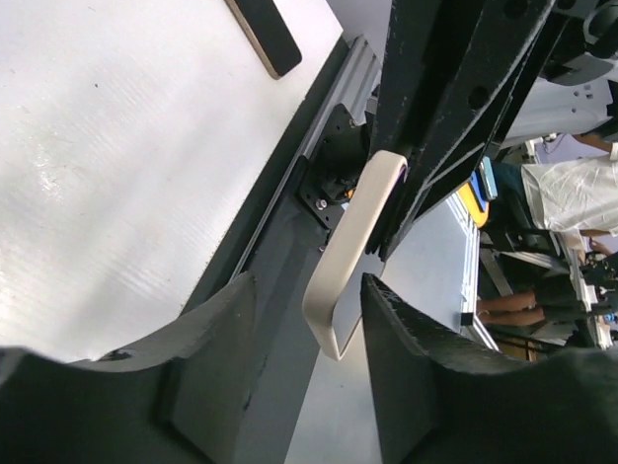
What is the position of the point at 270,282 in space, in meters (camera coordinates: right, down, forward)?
(-0.040, 0.052, 0.398)

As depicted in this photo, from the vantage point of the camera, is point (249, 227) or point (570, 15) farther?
point (249, 227)

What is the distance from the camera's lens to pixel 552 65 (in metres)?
0.248

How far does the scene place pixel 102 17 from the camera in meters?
0.312

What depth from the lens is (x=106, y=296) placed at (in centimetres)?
27.4

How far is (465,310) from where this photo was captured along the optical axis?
83.2cm

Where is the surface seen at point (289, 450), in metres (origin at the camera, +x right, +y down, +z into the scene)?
(-0.019, 0.212, 0.371)

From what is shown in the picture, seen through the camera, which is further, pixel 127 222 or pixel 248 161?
pixel 248 161

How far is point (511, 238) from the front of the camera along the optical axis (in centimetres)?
197.9

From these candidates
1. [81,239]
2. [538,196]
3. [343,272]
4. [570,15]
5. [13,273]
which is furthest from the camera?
[538,196]

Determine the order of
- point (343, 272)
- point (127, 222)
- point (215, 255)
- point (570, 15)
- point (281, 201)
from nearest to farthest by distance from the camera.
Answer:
point (343, 272), point (570, 15), point (127, 222), point (215, 255), point (281, 201)

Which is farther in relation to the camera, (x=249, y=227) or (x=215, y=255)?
(x=249, y=227)

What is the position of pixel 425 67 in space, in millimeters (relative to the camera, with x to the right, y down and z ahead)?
(50, -71, 166)

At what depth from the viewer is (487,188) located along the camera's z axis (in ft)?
3.452

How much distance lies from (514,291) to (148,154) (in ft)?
12.732

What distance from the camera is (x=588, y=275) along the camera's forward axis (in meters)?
2.854

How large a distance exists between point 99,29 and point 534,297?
11.955 ft

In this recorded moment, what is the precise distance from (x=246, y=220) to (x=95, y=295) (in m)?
0.162

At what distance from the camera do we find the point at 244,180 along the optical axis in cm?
40.1

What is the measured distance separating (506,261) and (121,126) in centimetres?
367.8

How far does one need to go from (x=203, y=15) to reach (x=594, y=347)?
378.3cm

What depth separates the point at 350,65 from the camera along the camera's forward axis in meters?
0.633

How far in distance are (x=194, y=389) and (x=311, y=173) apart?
418 millimetres
